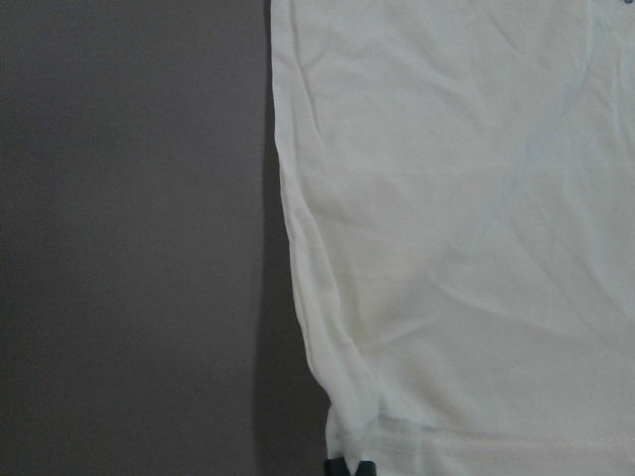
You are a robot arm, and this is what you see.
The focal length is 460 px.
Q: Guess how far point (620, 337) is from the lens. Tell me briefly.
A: Around 0.208 m.
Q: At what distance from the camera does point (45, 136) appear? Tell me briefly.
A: 0.194 m from the camera.
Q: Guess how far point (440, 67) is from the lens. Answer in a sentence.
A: The camera is 0.218 m from point (440, 67).
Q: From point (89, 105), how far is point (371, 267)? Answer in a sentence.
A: I'd say 0.140 m.
